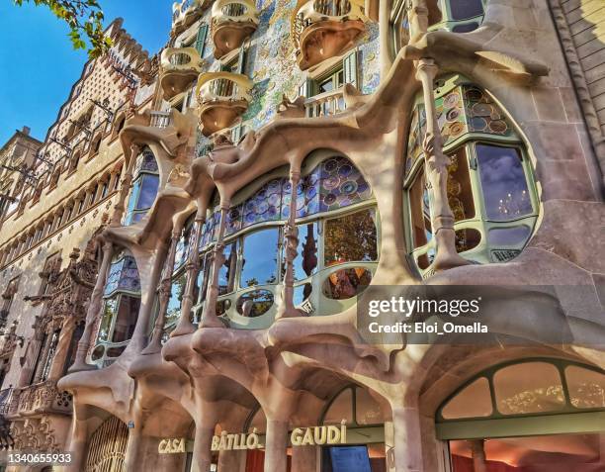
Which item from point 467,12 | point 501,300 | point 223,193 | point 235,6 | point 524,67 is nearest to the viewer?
point 501,300

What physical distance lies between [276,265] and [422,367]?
3.66m

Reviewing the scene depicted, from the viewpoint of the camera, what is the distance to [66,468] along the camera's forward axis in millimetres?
12625

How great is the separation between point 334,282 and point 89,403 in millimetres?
7824

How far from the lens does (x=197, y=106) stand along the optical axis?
50.4ft

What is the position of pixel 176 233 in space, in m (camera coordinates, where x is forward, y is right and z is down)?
(11.95, -3.23, -0.08)

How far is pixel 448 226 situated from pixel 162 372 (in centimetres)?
687

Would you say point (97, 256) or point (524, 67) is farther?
point (97, 256)

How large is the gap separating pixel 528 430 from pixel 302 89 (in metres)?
9.23

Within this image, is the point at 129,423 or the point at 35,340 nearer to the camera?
the point at 129,423

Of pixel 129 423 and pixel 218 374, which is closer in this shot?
pixel 218 374

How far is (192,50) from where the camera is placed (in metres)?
17.4

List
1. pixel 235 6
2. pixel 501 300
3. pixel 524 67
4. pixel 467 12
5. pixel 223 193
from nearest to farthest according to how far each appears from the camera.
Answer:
pixel 501 300 → pixel 524 67 → pixel 467 12 → pixel 223 193 → pixel 235 6

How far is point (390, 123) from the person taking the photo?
28.1 ft

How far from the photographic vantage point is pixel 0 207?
35000mm

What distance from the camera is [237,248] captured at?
32.2ft

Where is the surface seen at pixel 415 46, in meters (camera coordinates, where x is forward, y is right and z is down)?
(7.46, 1.81, -3.04)

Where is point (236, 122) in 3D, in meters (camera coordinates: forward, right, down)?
(13.83, -1.95, -3.38)

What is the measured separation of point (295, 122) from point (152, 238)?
20.0ft

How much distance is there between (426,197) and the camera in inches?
293

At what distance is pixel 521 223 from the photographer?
6336 millimetres

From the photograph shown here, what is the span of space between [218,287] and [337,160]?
355 cm

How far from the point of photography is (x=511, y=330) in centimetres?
550
